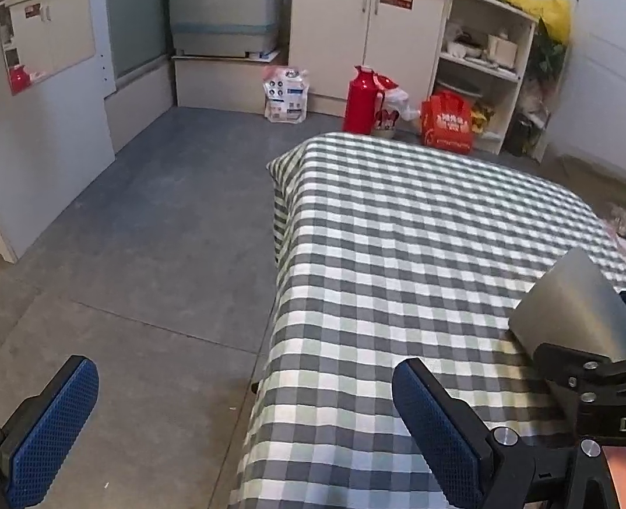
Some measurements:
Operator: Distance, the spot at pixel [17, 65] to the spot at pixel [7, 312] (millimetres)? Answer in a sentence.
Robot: The actual distance between the spot at pixel [17, 65] and the spot at pixel [7, 312] is close to 674 mm.
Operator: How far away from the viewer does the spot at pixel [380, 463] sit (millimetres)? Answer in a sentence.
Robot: The z-distance from the camera to the spot at pixel [380, 463] is 146 mm.
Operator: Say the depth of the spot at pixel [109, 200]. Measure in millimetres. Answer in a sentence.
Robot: In camera coordinates, the spot at pixel [109, 200] has a depth of 1040 mm.
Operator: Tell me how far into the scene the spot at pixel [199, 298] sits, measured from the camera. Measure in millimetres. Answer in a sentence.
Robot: The z-distance from the camera to the spot at pixel [199, 298] is 818 mm.
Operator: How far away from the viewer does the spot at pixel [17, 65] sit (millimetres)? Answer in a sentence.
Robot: The estimated depth of the spot at pixel [17, 65] from the camera is 606 mm.
